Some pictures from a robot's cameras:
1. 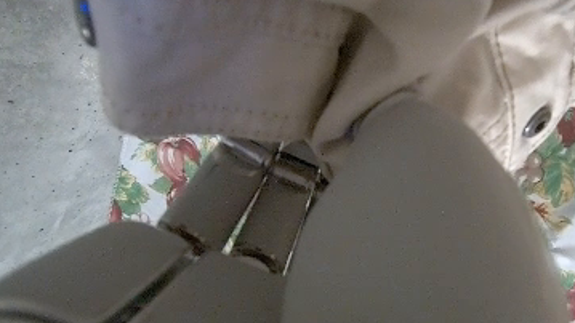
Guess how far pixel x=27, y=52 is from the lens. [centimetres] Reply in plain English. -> The camera depth at pixel x=27, y=52 is 46.7 cm.
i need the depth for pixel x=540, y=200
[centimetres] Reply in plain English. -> The distance between the camera and pixel x=540, y=200 comes out to 31.7 cm.
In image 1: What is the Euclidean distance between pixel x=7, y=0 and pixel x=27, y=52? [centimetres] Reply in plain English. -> The vector from pixel x=7, y=0 to pixel x=27, y=52 has a length of 6.0 cm.
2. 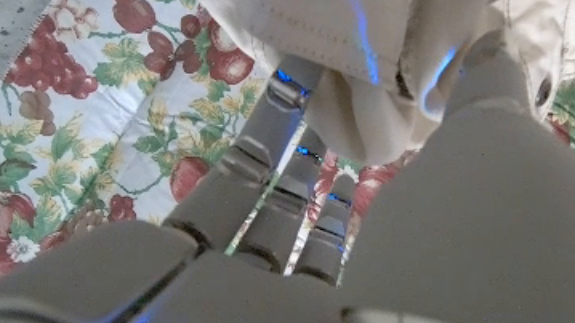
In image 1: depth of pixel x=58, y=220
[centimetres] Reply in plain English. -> The camera depth at pixel x=58, y=220 is 70.5 cm.
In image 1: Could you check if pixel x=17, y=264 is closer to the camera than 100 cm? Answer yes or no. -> Yes.
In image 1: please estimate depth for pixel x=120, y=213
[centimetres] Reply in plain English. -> The camera sees pixel x=120, y=213 at a depth of 59.0 cm.
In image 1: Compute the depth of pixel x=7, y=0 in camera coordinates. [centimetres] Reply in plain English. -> Along the camera's viewing axis, pixel x=7, y=0 is 41.9 cm out.
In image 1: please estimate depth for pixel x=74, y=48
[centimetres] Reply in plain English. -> Along the camera's viewing axis, pixel x=74, y=48 is 50.4 cm out.
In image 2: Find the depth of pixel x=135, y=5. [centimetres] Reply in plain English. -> The camera depth at pixel x=135, y=5 is 48.3 cm.
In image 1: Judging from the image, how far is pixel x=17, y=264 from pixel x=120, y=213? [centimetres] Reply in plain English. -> Going straight from pixel x=17, y=264 to pixel x=120, y=213 covers 25.3 cm.
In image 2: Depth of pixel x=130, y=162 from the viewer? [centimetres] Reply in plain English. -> Measured from the camera, pixel x=130, y=162 is 49.2 cm away.
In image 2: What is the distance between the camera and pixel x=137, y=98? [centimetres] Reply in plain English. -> The depth of pixel x=137, y=98 is 50.1 cm.
